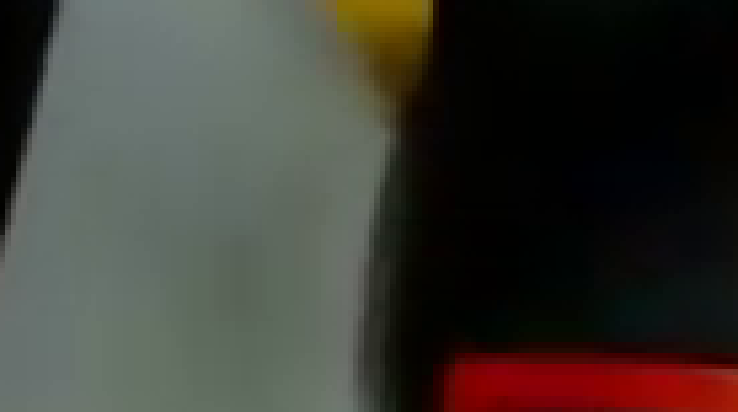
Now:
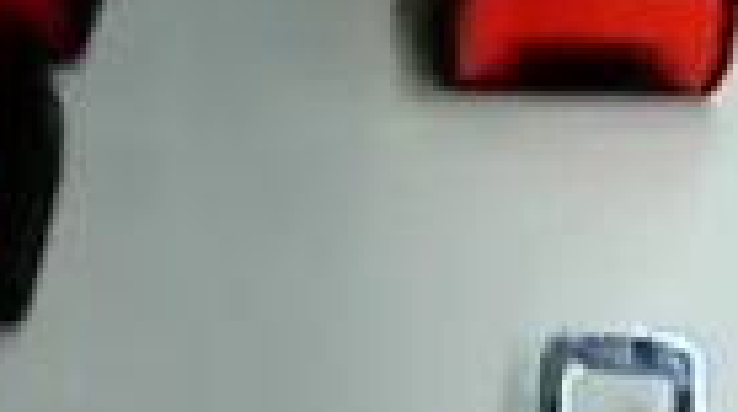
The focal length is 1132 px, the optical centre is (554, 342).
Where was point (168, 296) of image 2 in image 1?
out of view
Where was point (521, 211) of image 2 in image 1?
out of view
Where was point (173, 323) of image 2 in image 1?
out of view
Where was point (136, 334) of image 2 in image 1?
out of view
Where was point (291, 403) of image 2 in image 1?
out of view
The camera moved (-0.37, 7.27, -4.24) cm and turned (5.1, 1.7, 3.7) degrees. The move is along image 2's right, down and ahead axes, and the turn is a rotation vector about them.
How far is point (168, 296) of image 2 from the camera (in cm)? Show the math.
In image 1: out of view, so can't triangulate
Depth by eye ≈ 16.8 cm
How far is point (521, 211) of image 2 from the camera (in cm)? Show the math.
In image 1: out of view, so can't triangulate
Depth by eye ≈ 18.1 cm
